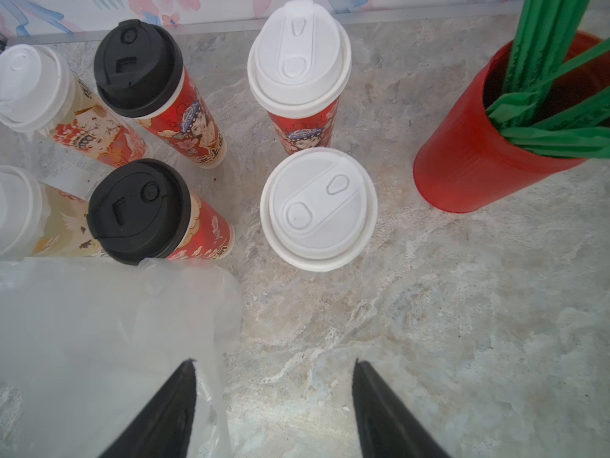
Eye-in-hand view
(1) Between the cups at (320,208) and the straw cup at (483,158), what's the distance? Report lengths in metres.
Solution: Approx. 0.159 metres.
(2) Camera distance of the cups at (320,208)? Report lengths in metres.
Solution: Approx. 0.190 metres.
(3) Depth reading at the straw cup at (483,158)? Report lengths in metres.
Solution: Approx. 0.241 metres.
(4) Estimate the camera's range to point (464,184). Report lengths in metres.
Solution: Approx. 0.285 metres.
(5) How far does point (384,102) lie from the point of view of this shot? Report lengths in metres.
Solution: Approx. 0.392 metres.
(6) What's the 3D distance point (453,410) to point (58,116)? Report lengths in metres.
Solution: Approx. 0.545 metres.
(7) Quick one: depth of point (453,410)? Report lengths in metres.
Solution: Approx. 0.324 metres.
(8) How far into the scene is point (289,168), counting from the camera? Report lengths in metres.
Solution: Approx. 0.199 metres.
